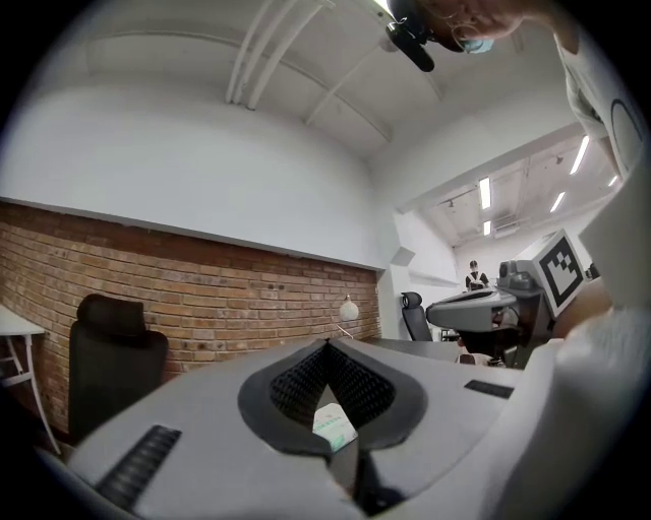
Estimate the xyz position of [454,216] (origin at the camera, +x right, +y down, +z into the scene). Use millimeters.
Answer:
(3592, -1223, 3523)

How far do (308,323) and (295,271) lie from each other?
1.272 ft

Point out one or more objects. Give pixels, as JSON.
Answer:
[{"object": "pack", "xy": [335, 425]}]

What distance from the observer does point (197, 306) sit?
663 mm

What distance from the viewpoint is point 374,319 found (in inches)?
58.35

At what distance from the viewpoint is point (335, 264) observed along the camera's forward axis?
4.458ft

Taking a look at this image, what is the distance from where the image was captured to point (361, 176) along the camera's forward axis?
193.3cm

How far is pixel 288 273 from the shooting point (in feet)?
3.489

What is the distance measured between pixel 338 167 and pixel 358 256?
3.630 feet

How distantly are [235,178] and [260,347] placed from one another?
1088 mm

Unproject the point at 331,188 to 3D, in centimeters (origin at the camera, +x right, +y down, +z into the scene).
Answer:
(3.9, -70.8, 142.9)

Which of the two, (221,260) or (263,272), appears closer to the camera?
(221,260)

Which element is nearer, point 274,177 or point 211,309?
point 211,309

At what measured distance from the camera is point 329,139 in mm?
1737

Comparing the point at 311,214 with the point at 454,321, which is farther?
the point at 311,214

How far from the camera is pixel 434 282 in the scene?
9.827 feet

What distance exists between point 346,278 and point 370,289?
366 millimetres

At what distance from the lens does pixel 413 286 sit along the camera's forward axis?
221.6cm
